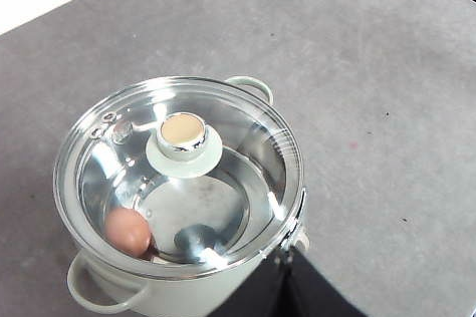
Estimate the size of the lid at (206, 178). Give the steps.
Physical size ≈ 24.0 cm
Opposite edges: (54, 178), (301, 178)
Apparent size = 301 - 54 = 247 px
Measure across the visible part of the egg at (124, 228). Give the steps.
Physical size ≈ 4.9 cm
Opposite edges: (105, 219), (149, 241)
Apparent size = sqrt((149 - 105)^2 + (241 - 219)^2) = 49 px
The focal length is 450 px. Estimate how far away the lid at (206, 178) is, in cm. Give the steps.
Distance = focal length * physical size / apparent size = 450 * 24.0 / 247 = 43.7 cm
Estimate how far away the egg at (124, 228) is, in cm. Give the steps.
Distance = focal length * physical size / apparent size = 450 * 4.9 / 49 = 45.0 cm
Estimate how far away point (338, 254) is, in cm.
56.9
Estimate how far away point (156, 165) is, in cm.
41.8
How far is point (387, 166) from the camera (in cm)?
65.2
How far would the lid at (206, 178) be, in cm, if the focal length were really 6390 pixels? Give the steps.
Distance = focal length * physical size / apparent size = 6390 * 24.0 / 247 = 620.9 cm
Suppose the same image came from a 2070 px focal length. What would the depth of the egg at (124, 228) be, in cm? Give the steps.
Distance = focal length * physical size / apparent size = 2070 * 4.9 / 49 = 207.0 cm
